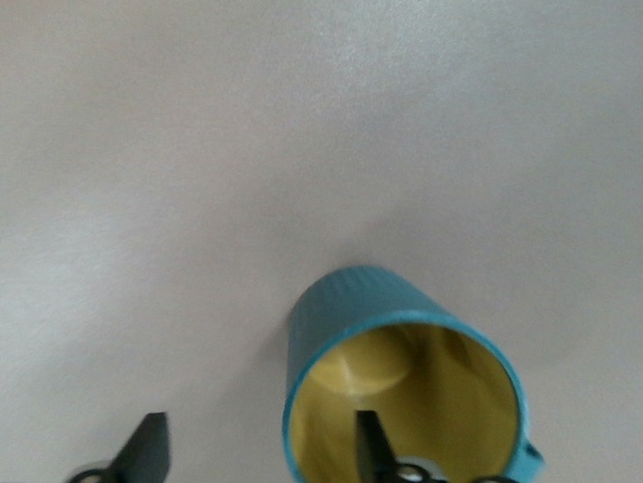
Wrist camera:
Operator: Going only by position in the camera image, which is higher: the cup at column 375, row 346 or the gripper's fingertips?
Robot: the cup at column 375, row 346
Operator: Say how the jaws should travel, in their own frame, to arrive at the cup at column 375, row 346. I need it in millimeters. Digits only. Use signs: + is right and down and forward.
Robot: (58, -9, 74)
